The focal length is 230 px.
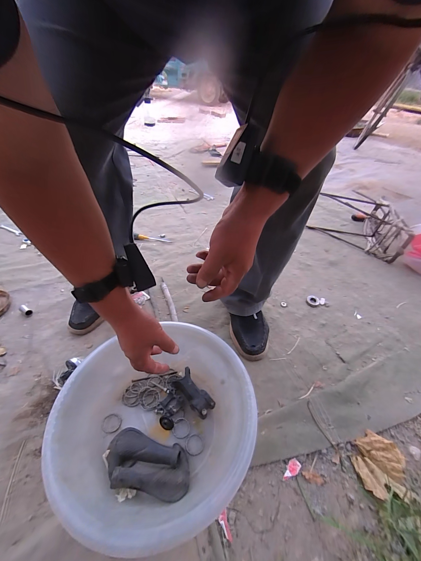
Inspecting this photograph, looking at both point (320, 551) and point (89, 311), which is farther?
point (89, 311)

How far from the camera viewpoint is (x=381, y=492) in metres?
0.402

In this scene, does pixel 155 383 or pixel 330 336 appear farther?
pixel 330 336

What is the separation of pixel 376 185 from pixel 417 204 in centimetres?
29.5

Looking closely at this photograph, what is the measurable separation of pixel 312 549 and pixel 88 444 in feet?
1.317

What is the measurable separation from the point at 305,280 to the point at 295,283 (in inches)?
1.94

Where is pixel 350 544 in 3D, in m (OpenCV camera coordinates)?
(0.220, 0.416, 0.365)

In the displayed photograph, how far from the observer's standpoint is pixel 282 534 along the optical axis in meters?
0.374

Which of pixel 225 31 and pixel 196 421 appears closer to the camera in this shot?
pixel 225 31

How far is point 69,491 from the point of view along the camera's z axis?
0.319 meters

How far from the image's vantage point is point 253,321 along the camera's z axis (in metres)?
0.638

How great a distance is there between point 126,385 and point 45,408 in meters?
0.167

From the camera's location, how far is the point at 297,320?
0.698 metres

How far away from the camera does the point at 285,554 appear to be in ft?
1.177

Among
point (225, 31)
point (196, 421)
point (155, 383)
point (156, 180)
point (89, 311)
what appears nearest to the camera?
point (225, 31)

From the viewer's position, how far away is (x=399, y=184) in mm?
1621

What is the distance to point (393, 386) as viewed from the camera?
22.08 inches

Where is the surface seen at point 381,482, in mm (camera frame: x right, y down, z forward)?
(303, 360, 412)

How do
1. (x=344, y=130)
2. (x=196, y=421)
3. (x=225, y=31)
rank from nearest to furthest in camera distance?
(x=344, y=130)
(x=225, y=31)
(x=196, y=421)

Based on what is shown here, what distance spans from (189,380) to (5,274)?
0.729m

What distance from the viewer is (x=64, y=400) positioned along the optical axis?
1.324ft

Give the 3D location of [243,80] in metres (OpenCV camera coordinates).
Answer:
(0.056, -0.337, 0.391)

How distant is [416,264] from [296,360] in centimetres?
68.5
